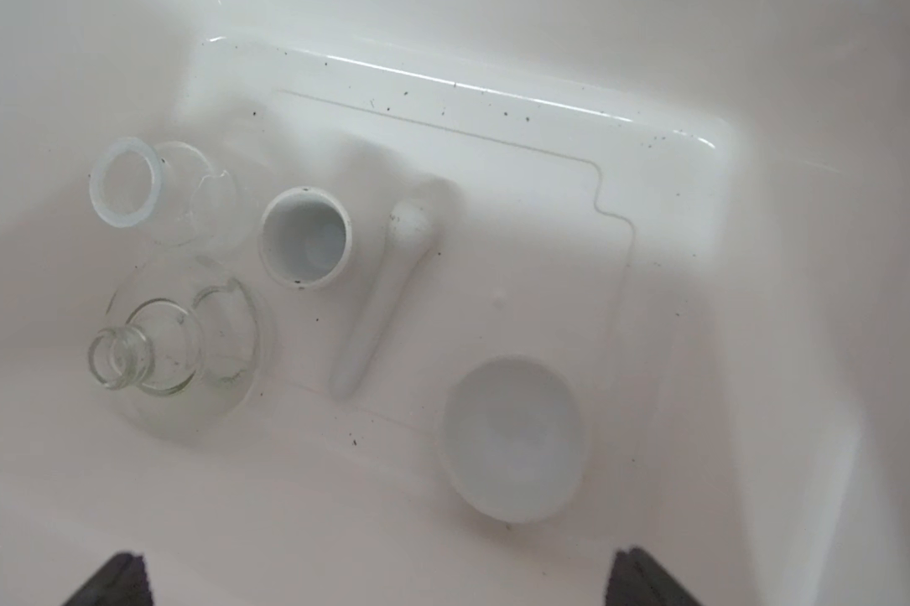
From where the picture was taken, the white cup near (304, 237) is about 10 inches away.
